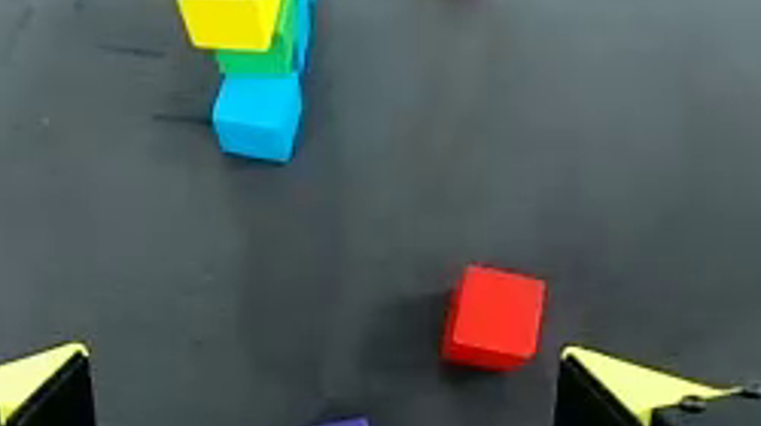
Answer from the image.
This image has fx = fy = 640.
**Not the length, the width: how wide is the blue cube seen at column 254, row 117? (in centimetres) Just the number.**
3.5

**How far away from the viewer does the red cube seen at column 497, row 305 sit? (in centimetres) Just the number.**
21.8

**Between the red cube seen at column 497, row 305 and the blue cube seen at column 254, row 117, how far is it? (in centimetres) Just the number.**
12.2

